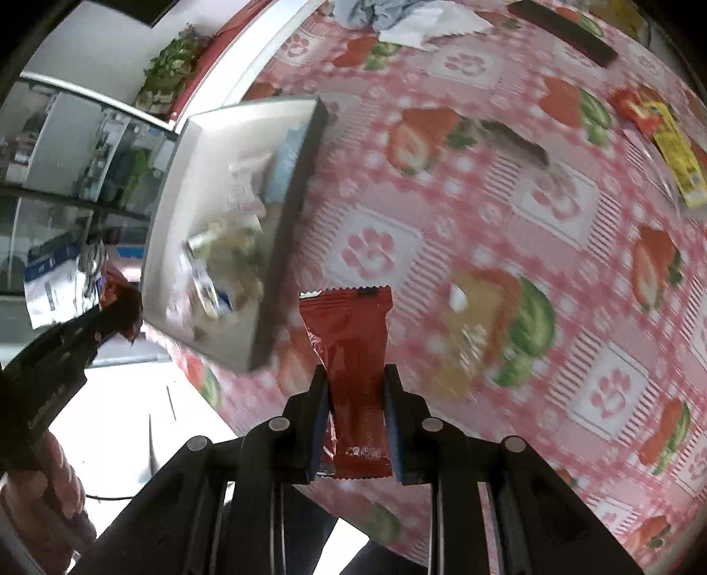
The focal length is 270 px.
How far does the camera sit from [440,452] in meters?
0.07

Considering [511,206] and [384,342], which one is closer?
[384,342]

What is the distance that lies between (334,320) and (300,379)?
0.15 m

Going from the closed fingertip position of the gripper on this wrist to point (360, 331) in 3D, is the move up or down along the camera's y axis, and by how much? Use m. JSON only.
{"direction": "up", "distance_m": 0.024}

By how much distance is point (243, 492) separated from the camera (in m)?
0.05

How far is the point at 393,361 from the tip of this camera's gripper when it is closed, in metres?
0.09

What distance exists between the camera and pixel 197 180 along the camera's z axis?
11.11 inches

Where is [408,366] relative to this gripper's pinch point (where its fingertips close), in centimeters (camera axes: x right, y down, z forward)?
(4.0, 1.5, 8.3)

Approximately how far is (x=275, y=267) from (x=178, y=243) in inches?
6.56

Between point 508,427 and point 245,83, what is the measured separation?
1.74 meters

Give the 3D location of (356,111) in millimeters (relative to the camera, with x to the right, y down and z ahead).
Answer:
(1, -198, 234)

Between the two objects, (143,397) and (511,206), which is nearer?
(511,206)

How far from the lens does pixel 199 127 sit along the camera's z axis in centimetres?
27.7

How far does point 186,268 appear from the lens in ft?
0.84

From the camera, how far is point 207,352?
25.3 cm

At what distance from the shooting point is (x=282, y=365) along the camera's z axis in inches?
10.08

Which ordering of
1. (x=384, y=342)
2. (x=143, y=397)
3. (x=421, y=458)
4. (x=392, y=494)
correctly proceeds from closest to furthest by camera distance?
(x=421, y=458) < (x=384, y=342) < (x=392, y=494) < (x=143, y=397)

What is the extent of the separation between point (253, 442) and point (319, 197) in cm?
22.7

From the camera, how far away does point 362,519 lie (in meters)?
0.21

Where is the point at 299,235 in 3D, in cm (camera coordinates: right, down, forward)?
(-5.4, -6.5, 25.3)

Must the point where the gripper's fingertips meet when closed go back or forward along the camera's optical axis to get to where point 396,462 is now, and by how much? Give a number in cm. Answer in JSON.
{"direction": "back", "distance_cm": 5.5}

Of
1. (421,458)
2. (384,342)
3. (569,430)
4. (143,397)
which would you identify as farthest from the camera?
(143,397)

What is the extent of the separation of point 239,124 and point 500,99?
30.0cm

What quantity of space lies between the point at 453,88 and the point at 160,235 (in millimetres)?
386

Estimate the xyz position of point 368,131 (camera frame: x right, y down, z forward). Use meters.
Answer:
(0.012, -0.166, 0.229)

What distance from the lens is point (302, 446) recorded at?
7.2 cm

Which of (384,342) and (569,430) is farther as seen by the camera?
(569,430)
